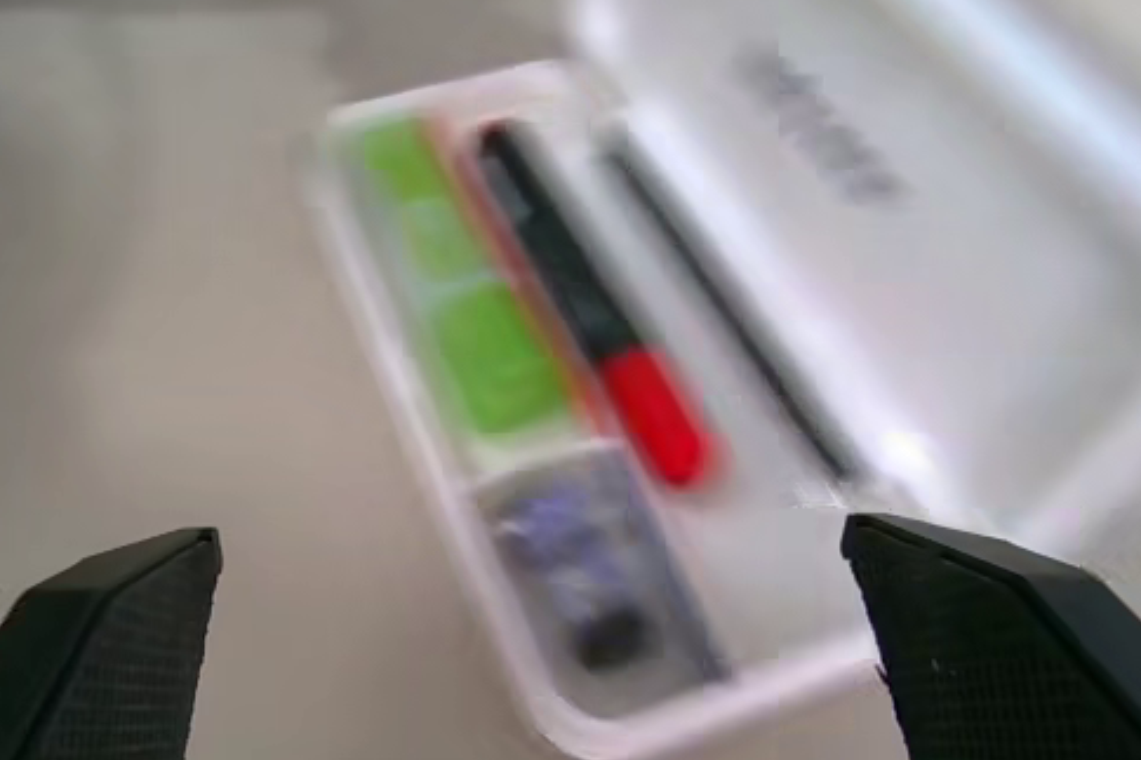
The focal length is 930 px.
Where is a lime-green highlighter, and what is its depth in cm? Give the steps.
Position in the image: (502, 365)
Edges: (412, 294), (489, 259)
Apparent size = √((489 − 412)² + (294 − 259)²) = 85 px
Real size ≈ 2.4 cm
Distance from the camera = focal length × real size / apparent size = 930 × 2.4 / 85 = 26.3 cm
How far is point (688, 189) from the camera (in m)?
0.269
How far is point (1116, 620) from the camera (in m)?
0.069
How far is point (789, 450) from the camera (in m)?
0.222
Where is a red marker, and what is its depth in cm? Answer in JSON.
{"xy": [652, 410], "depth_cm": 22.1}
